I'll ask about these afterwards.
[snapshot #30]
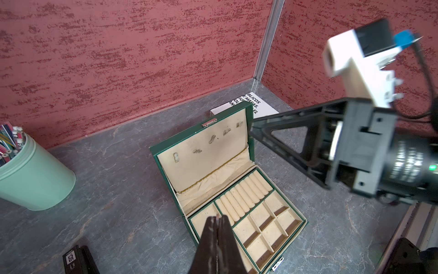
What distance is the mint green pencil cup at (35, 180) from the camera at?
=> roughly 0.321 meters
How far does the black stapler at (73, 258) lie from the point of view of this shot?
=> roughly 0.293 meters
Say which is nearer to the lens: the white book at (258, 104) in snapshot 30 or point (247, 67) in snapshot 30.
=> the white book at (258, 104) in snapshot 30
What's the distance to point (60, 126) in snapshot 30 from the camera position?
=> roughly 0.472 meters
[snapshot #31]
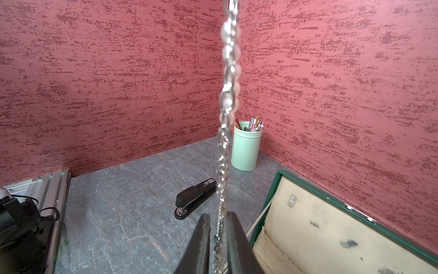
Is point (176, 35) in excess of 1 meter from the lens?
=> no
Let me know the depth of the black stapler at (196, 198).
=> roughly 0.434 meters
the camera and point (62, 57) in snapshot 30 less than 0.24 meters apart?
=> no
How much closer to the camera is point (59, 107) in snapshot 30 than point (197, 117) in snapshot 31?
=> 0.381 meters
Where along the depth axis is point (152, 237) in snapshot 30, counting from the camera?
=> roughly 0.355 meters
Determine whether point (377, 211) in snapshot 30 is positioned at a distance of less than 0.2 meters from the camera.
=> no
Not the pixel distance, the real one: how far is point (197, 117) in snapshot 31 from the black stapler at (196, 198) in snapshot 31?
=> roughly 0.465 meters
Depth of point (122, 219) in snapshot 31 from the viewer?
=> roughly 0.406 meters
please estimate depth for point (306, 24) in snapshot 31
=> roughly 0.499 meters
